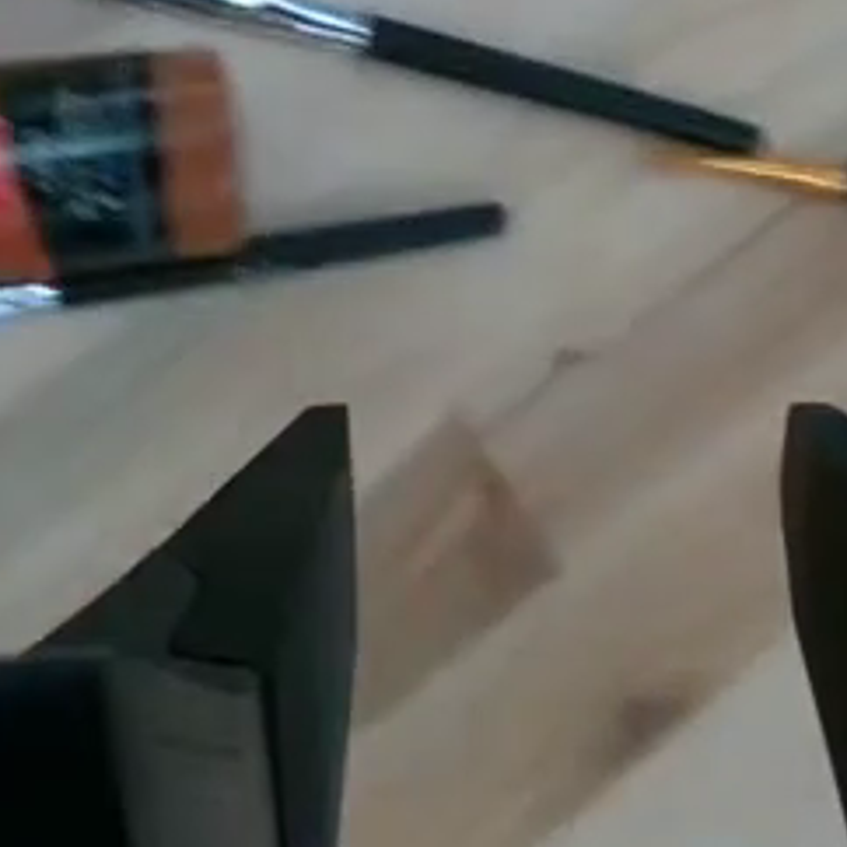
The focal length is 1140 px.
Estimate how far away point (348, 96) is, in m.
0.21
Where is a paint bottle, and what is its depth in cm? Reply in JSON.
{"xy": [22, 173], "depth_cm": 16.3}
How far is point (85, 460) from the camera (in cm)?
19.8
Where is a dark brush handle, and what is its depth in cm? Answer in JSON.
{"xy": [418, 50], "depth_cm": 20.8}
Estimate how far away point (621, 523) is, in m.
0.23
